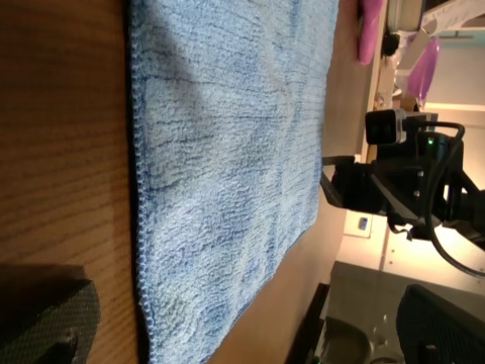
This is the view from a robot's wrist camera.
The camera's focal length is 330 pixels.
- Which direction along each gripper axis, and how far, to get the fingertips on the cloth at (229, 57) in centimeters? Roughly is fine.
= left by 1; up by 6; forward by 9
